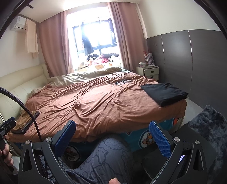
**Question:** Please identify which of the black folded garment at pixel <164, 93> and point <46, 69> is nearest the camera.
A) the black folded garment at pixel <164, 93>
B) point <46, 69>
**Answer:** A

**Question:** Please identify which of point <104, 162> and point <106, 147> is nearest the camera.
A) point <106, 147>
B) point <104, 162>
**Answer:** B

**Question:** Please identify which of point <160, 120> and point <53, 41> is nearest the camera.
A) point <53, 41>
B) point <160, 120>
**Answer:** B

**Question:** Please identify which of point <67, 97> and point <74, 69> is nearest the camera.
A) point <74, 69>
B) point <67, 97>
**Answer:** B

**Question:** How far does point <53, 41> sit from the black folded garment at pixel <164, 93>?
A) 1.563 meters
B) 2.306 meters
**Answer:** B

